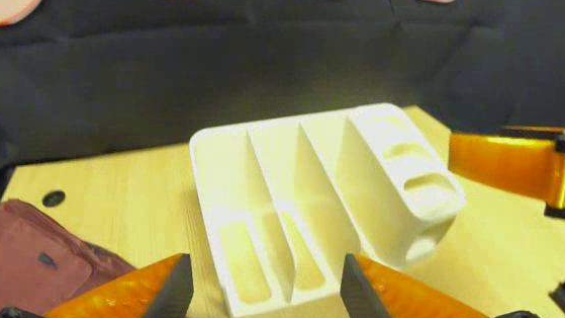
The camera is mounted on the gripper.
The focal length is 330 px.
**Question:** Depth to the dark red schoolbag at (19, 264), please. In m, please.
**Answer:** 0.323 m.

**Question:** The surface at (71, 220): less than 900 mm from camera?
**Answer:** Yes.

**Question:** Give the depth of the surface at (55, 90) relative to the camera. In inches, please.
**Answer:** 20.3 in.

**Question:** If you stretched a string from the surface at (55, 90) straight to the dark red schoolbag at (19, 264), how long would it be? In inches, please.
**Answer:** 15.4 in.

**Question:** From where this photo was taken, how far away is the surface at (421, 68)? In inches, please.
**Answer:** 31.4 in.

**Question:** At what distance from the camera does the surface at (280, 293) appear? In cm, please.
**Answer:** 42.7 cm.

